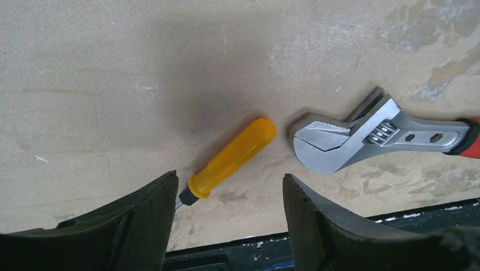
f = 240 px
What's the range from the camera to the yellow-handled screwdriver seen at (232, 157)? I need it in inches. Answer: Approx. 6.2 inches.
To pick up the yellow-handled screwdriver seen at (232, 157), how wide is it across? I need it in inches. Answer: Approx. 0.7 inches.
